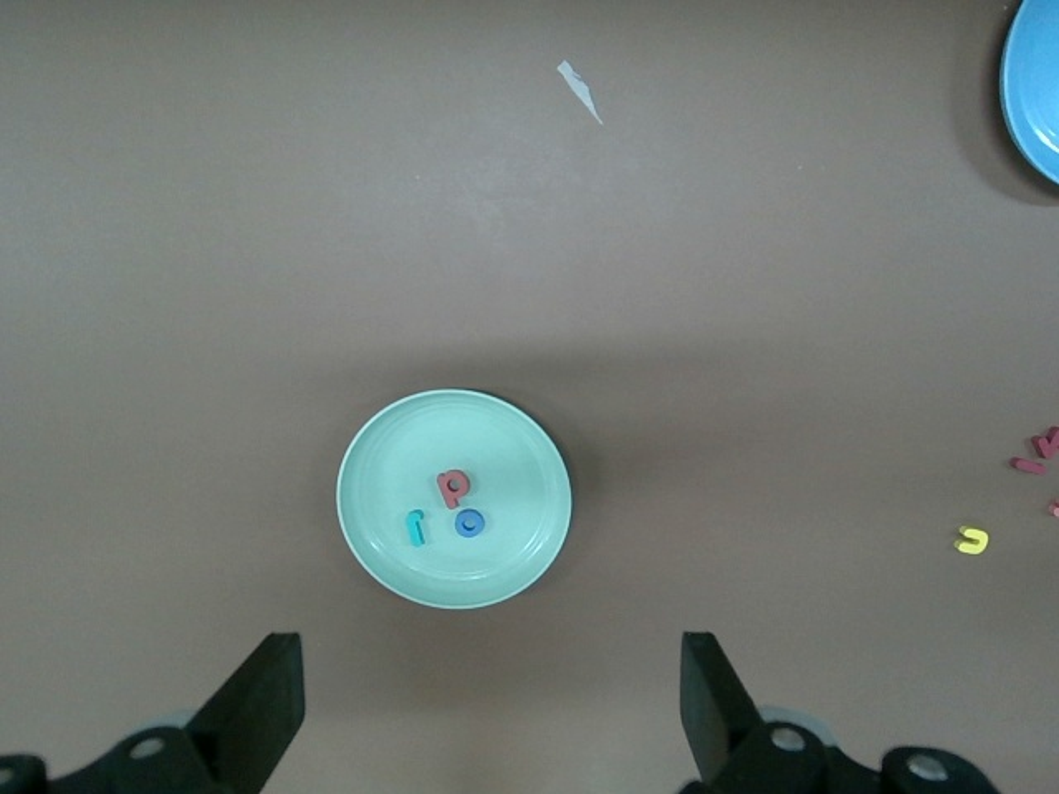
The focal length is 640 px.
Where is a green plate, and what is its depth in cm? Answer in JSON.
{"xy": [436, 563], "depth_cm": 57.1}
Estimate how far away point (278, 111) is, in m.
0.49
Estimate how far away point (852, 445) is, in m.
0.56
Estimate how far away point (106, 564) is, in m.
0.58
